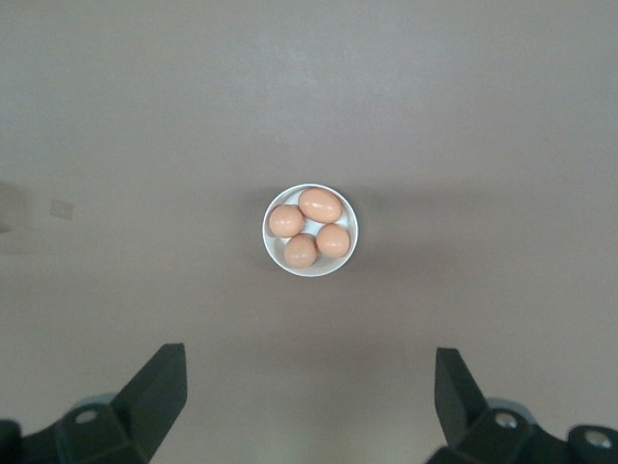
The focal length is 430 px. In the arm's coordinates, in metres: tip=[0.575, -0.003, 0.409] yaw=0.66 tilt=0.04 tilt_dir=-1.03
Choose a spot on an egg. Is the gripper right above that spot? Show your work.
Egg: at (319, 205)
Where the gripper would land: (332, 205)
Error right in the image: about -0.016 m
Error up in the image: about 0.001 m
Image right, in the arm's axes = (cos(yaw), sin(yaw)) = (cos(0.66), sin(0.66)) = (0.790, 0.613)
Image up, in the arm's axes = (-sin(yaw), cos(yaw)) = (-0.613, 0.790)
Move = error right * image right + error up * image up = -0.016 * (0.790, 0.613) + 0.001 * (-0.613, 0.790) = (-0.013, -0.009) m
New position = tip + move = (0.575, -0.003) + (-0.013, -0.009) = (0.562, -0.012) m
Distance to move = sqrt((-0.013)^2 + (-0.009)^2) = 0.016 m
Lined up (within 0.02 m)? 0.016 < 0.02, so yes
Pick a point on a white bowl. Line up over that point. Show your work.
White bowl: at (323, 265)
Where the gripper would land: (332, 205)
Error right in the image: about -0.013 m
Error up in the image: about -0.081 m
Image right, in the arm's axes = (cos(yaw), sin(yaw)) = (cos(0.66), sin(0.66)) = (0.790, 0.613)
Image up, in the arm's axes = (-sin(yaw), cos(yaw)) = (-0.613, 0.790)
Move = error right * image right + error up * image up = -0.013 * (0.790, 0.613) + (-0.081) * (-0.613, 0.790) = (0.039, -0.072) m
New position = tip + move = (0.575, -0.003) + (0.039, -0.072) = (0.614, -0.075) m
Distance to move = sqrt(0.039^2 + (-0.072)^2) = 0.082 m
Lined up to begin with (within 0.02 m)? 0.082 >= 0.02, so no
